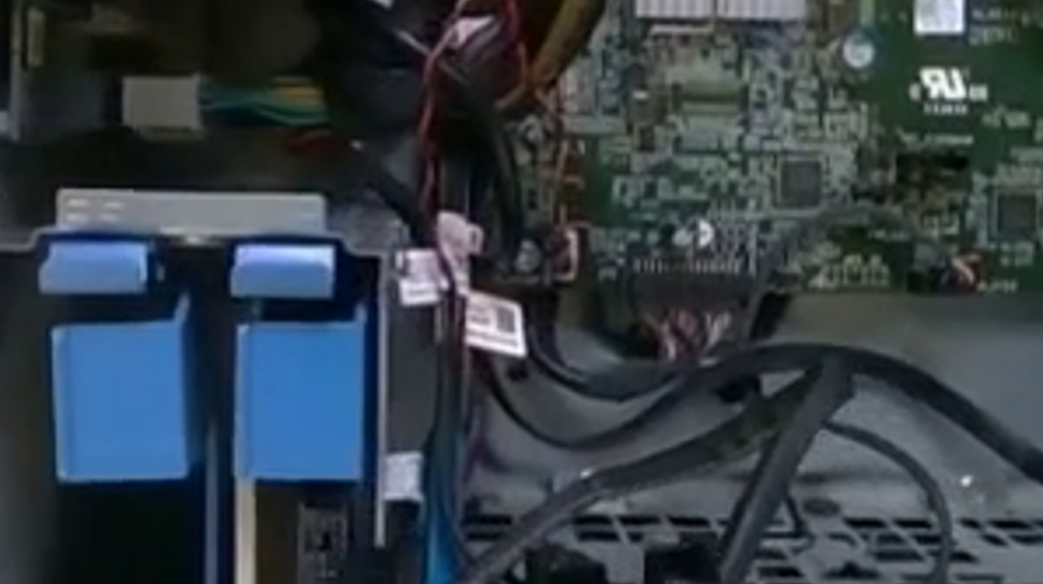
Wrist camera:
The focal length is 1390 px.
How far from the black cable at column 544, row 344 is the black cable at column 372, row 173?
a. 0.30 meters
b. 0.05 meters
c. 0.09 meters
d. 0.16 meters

c.

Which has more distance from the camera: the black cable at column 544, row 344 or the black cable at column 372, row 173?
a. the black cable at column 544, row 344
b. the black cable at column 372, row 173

a.

